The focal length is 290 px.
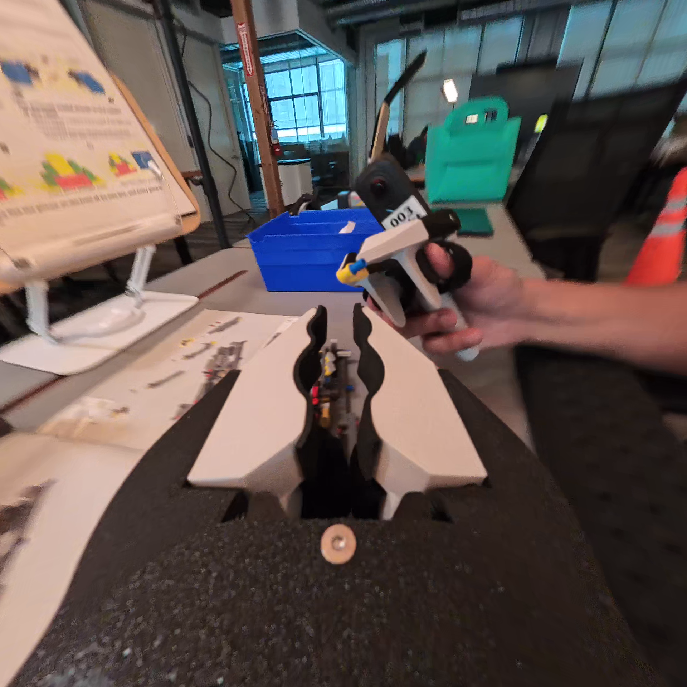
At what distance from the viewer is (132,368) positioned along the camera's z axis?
348mm

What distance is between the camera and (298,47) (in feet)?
16.105

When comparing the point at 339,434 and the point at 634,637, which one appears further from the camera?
the point at 339,434

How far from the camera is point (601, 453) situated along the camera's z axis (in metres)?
0.205

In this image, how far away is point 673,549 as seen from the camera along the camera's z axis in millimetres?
156

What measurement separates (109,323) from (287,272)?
280 millimetres

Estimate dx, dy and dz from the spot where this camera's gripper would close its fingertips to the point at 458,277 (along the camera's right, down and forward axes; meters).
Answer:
(0.083, -0.033, 0.055)

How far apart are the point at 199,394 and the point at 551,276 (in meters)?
1.154

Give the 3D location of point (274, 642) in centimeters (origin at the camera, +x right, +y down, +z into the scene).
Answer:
(-0.9, 4.1, 4.0)

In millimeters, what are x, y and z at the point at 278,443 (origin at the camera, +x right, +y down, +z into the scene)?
(-16, 25, 71)

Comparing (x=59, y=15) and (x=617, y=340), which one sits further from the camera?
(x=59, y=15)

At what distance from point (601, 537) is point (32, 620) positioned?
0.312 m

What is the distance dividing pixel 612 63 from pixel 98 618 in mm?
7716

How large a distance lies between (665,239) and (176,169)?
2.270 meters

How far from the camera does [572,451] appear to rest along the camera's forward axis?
208 mm

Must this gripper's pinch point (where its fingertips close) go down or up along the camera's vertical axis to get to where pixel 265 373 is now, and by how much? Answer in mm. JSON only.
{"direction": "down", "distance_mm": 24}

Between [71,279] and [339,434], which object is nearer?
[339,434]

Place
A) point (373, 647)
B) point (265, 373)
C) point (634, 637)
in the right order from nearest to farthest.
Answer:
point (373, 647) → point (265, 373) → point (634, 637)

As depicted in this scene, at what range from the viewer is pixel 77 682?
0.120 feet

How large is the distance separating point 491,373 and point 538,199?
1.166 metres

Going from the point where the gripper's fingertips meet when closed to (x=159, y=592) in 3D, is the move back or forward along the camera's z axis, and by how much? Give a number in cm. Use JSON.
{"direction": "back", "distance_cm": 10.9}

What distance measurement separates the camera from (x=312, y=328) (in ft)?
0.398

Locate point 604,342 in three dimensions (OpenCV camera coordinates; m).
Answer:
(0.230, -0.001, 0.254)

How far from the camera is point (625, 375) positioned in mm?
268

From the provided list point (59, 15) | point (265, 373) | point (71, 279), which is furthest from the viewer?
point (71, 279)

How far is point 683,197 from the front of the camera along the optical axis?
142.7cm

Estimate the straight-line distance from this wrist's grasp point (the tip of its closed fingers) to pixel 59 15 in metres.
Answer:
0.576
